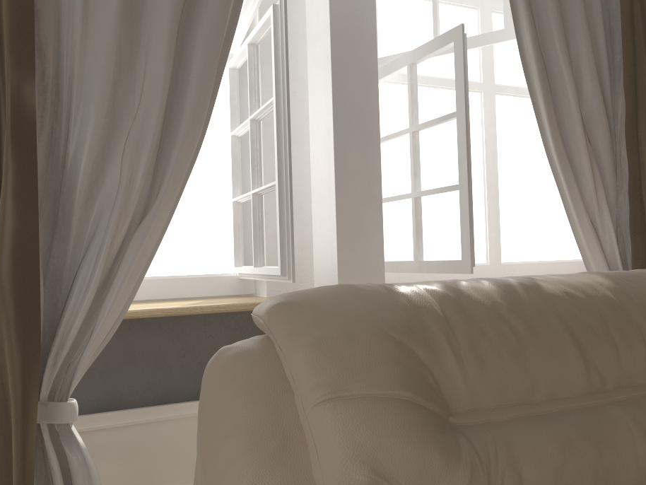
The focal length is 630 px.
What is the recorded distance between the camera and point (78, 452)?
1535mm

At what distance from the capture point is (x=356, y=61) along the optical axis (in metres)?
2.35

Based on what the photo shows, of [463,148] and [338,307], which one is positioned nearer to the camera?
[338,307]

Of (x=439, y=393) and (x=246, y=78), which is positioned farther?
(x=246, y=78)

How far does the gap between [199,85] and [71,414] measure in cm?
92

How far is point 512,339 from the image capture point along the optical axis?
3.97ft

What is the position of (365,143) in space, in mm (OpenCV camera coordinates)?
(160, -369, 2353)

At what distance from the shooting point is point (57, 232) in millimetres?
1582

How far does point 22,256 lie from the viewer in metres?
1.44

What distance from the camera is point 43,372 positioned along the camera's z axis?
159 centimetres

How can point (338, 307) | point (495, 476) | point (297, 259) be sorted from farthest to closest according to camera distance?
1. point (297, 259)
2. point (338, 307)
3. point (495, 476)

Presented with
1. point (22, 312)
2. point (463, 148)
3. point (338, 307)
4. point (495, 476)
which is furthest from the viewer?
point (463, 148)

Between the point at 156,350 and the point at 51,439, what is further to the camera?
the point at 156,350

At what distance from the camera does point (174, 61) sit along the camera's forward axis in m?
1.72

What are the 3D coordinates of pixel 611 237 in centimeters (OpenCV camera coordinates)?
(109, -2, 238)

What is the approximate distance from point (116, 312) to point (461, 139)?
4.53 feet

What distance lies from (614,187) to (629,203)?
99mm

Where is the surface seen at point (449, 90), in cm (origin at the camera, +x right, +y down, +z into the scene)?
(63, -76, 315)

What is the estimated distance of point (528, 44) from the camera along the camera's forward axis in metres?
2.24

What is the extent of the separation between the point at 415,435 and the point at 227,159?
73.3 inches

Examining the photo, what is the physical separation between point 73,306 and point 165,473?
958 millimetres

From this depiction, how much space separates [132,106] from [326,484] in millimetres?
1140

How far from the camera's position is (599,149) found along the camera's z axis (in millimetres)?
2407
